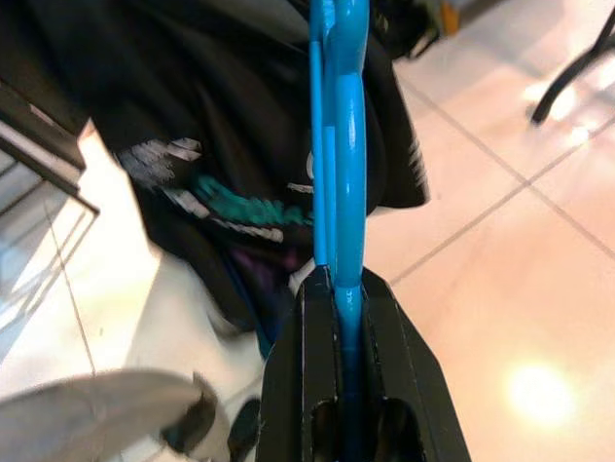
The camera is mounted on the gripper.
distance camera to the blue bar near (343,144) (centimetres) ... 8.2
sensor-to-point (441,16) distance (centimetres) ... 103.0
depth of point (80,345) (centimetres) ... 102.4
closer to camera (point (136,349) vs point (588,237)) ... point (588,237)
point (578,67) distance to camera (centimetres) ... 79.9
dist the blue bar near (343,144) to point (512,63) (centimetres) ... 110.0
point (525,290) depth estimate (centimetres) ... 79.6
